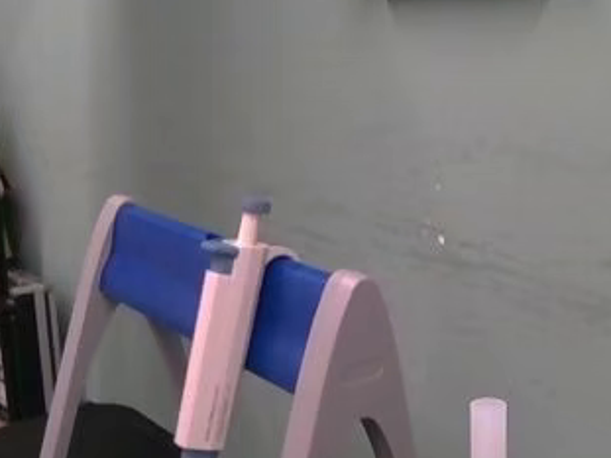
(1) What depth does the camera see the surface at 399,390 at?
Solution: roughly 0.432 m
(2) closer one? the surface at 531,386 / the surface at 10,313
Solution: the surface at 531,386
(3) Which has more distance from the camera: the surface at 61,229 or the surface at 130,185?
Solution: the surface at 61,229
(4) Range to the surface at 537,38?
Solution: roughly 0.720 m
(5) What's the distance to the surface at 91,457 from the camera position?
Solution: roughly 0.780 m
